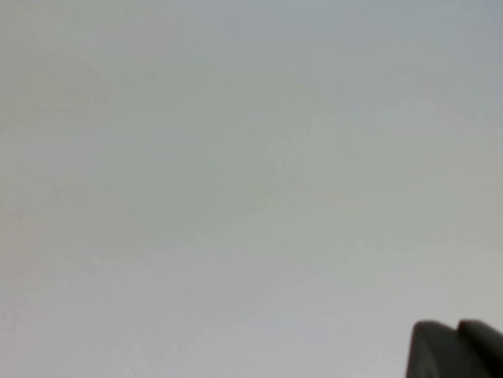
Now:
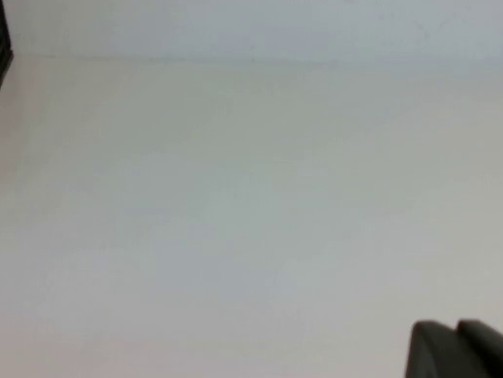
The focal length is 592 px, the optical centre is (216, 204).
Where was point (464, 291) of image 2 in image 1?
[297, 281]
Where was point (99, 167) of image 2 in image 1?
out of view
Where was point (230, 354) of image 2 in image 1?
out of view
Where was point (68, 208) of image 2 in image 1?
out of view
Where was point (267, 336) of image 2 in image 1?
[135, 356]
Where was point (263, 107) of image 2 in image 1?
[119, 72]
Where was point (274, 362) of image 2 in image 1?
out of view
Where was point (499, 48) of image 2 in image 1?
out of view
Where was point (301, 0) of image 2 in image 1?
out of view
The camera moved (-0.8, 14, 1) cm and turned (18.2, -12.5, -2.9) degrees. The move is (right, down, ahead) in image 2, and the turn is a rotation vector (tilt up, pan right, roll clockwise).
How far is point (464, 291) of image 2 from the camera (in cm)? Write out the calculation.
Same point in image 1: (297, 281)
Lens distortion: small
Without the rotation = (297, 281) rotated by (-18.2, 12.5, 2.9) degrees = (442, 508)
Disparity in y = 508 − 291 = 217 px
Pixels from centre = 508 − 204 = 304 px
Depth = (focal length × move down − pixels from centre × move ahead) / disparity = (592 × 14 − 304 × 1) / 217 = (8288 − 304) / 217 = 7984 / 217 = 36.8 cm
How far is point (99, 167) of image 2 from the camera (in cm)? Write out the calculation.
Same point in image 1: out of view, so can't triangulate
Estimated depth ≈ 43.4 cm
